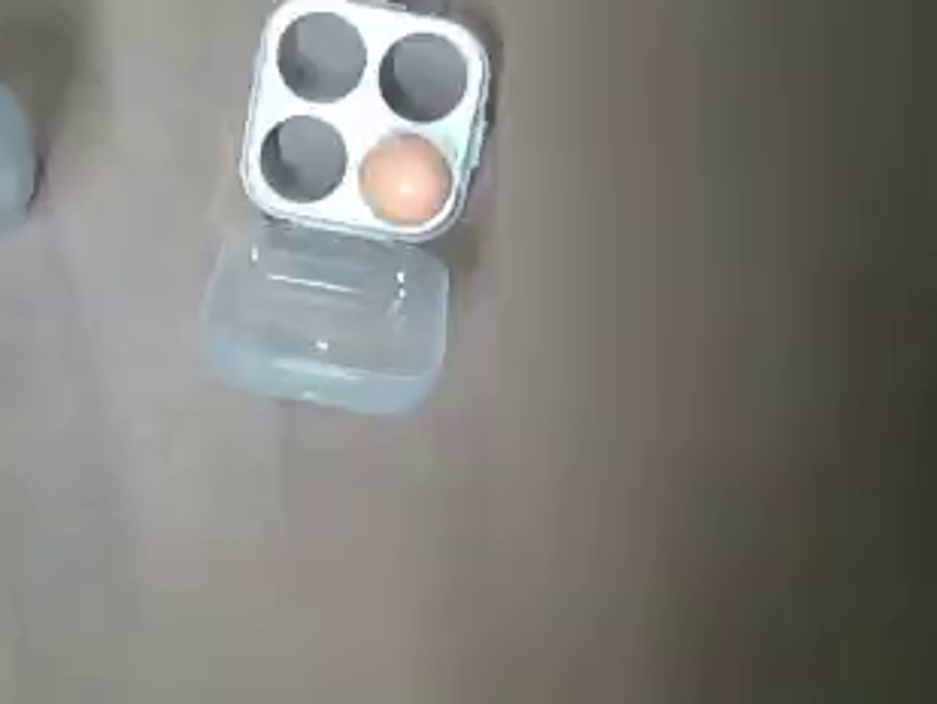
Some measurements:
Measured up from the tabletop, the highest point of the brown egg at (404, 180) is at 5.6 cm.
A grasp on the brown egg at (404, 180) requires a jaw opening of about 4.1 cm.
